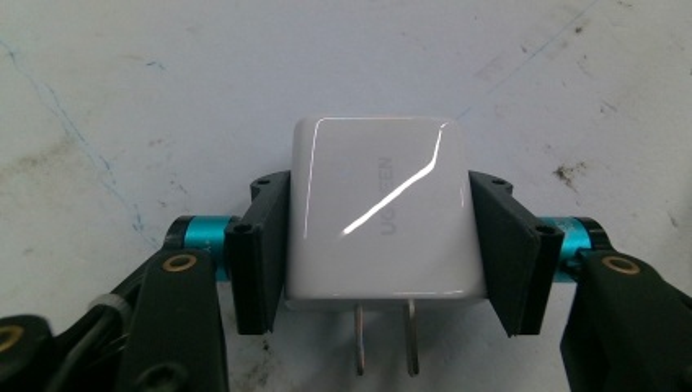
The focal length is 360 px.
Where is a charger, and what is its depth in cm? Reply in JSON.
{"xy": [385, 252], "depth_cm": 7.9}
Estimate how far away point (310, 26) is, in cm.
14.5
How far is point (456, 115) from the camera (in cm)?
13.1
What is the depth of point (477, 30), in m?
0.150
